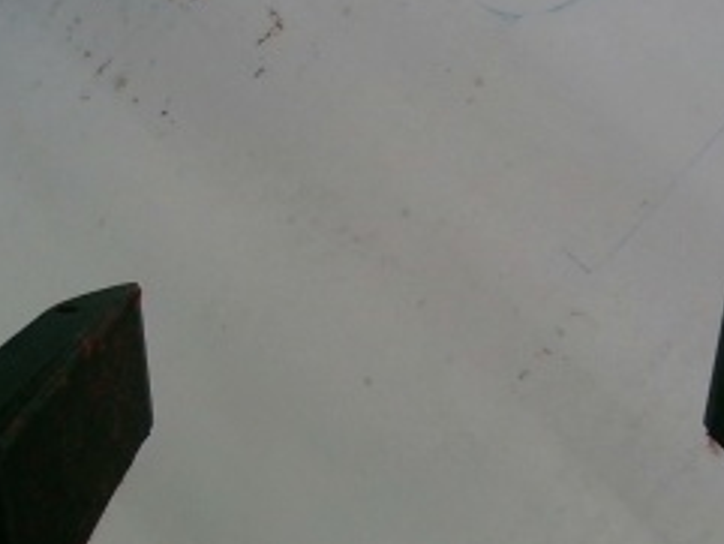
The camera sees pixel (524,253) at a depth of 215 mm.
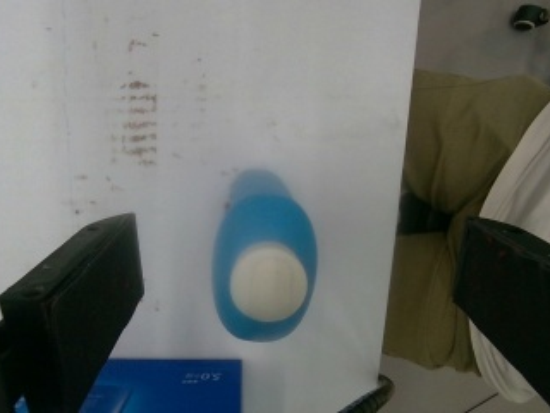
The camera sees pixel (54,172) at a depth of 319 mm.
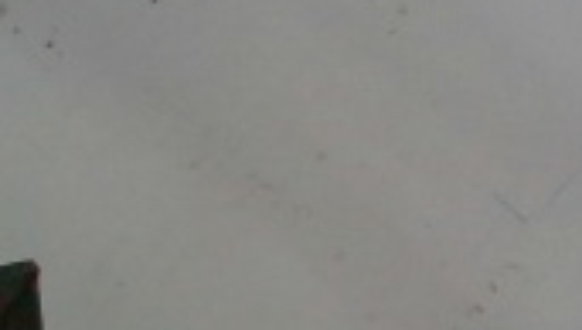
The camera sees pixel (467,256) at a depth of 218 mm.
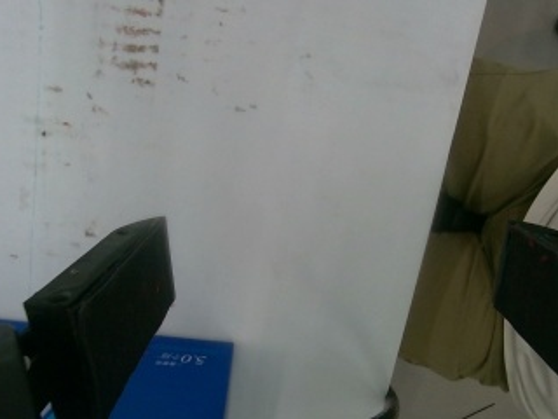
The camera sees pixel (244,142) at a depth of 276 mm.
